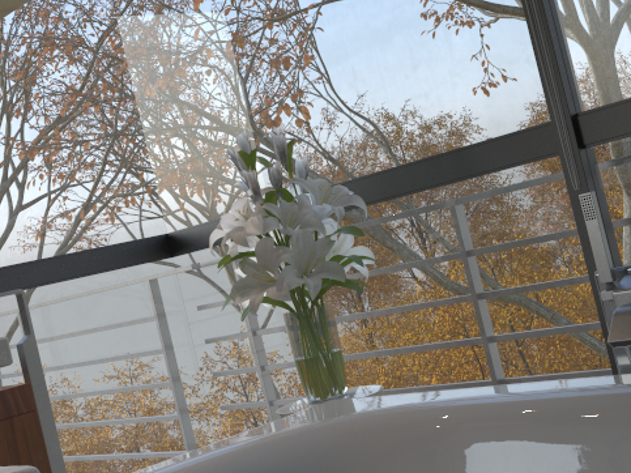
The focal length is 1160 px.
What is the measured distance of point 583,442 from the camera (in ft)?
7.43

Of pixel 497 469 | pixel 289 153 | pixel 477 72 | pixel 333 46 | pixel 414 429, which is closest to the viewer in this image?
pixel 497 469

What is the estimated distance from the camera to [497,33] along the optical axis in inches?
203

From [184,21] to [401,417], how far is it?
32.0 meters

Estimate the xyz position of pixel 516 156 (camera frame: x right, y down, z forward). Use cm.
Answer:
(55, -22, 322)

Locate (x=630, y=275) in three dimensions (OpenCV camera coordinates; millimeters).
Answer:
(639, 78, 2407)

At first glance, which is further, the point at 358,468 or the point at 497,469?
the point at 358,468

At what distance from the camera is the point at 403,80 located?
5.57m

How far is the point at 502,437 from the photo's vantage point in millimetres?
2407

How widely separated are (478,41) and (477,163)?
1.96m

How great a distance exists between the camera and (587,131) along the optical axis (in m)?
3.05

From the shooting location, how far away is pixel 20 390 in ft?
10.9

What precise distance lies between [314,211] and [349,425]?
70 centimetres

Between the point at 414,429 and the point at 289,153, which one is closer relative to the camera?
the point at 414,429

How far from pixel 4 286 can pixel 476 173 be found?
1.65 metres

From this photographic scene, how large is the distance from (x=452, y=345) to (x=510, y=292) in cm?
65

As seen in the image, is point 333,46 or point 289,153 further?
point 333,46

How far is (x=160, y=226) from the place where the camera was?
23.3 feet

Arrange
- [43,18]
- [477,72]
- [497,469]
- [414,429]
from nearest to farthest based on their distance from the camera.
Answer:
[497,469] → [414,429] → [477,72] → [43,18]

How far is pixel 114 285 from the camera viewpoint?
9.49 meters

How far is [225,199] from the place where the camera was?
669 cm

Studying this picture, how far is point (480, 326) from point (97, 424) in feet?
12.1

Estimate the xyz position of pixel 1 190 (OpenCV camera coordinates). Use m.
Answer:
(-6.63, -0.98, 24.13)
